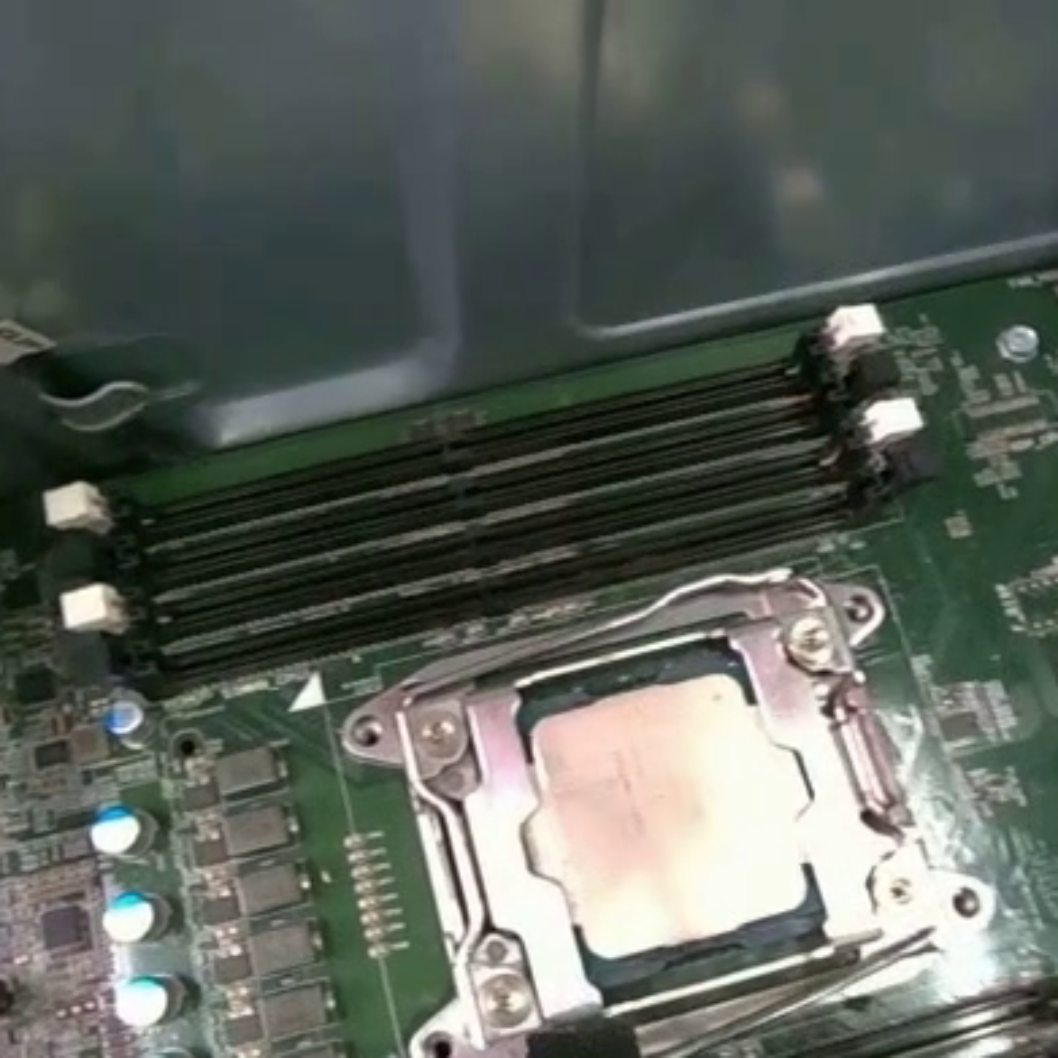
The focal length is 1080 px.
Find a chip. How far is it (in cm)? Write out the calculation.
Pixel: (263, 826)
Edges: (226, 838), (291, 822)
Apparent span = √((291 - 226)² + (838 - 822)²) = 67 px
True span ≈ 1.2 cm
Distance = focal length × true span / apparent span = 1080 × 1.2 / 67 = 19.3 cm
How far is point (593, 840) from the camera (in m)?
0.182
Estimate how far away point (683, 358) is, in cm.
21.6
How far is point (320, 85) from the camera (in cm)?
14.0
